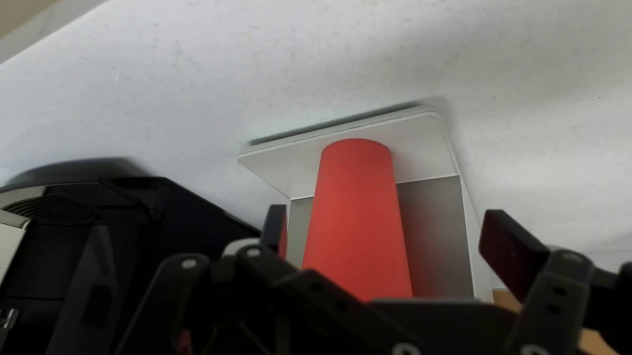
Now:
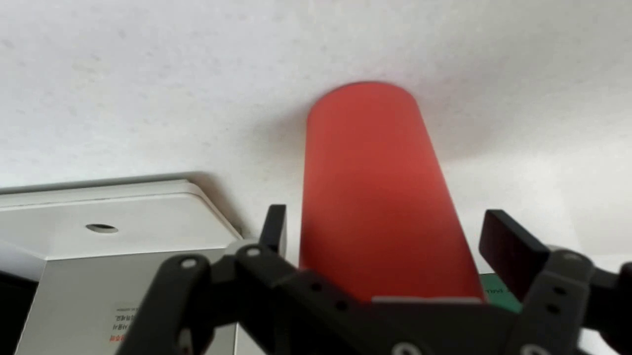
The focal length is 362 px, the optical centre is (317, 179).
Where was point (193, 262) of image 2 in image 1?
on the gripper
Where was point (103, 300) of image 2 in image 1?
hidden
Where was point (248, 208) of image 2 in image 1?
[467, 135]
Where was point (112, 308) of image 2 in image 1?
hidden
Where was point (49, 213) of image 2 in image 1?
[313, 146]
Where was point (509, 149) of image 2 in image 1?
out of view
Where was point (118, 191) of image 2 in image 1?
[368, 120]
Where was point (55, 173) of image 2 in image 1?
[314, 115]
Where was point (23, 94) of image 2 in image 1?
[317, 38]
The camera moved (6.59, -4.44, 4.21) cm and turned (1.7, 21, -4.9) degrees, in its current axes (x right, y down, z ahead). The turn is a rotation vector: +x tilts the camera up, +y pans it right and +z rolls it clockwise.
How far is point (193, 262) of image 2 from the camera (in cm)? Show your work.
In image 1: it moves with the camera, so can't triangulate
Depth ≈ 10.8 cm
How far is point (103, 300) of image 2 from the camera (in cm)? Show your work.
In image 1: hidden, so can't triangulate
Depth ≈ 29.8 cm
